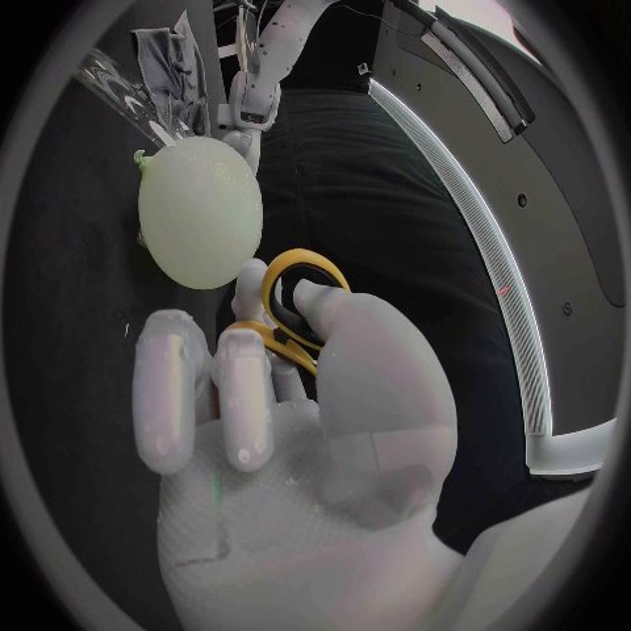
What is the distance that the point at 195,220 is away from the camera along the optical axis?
0.148 metres

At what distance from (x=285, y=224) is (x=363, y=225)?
42.4 centimetres

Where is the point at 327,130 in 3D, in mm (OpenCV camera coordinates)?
(152, -1268, 1214)

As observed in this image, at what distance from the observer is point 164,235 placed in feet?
0.453

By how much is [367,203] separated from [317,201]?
313 mm

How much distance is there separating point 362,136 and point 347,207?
2.874 ft

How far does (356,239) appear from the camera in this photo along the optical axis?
0.878 metres

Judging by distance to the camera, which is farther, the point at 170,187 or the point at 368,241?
the point at 368,241

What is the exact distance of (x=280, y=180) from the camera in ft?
3.140

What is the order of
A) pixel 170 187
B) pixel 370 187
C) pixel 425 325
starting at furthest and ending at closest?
pixel 370 187
pixel 425 325
pixel 170 187

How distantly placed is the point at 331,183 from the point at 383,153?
682mm

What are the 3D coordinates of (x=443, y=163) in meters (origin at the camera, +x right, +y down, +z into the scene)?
(1.191, -1.083, 1.100)

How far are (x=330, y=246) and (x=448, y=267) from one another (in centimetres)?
79.0

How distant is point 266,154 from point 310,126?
1.767 ft

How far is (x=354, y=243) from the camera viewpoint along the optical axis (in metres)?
0.868

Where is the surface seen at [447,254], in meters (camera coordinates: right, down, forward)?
(0.912, -0.322, 0.949)

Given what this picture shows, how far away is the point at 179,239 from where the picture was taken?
0.487 feet

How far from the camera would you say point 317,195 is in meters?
0.943

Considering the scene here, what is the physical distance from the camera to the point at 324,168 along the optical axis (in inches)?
40.52

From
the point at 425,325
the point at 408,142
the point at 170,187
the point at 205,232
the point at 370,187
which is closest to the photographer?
the point at 170,187

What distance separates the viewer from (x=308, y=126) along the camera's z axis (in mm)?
1213

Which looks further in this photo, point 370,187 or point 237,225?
point 370,187

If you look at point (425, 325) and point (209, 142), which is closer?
point (209, 142)
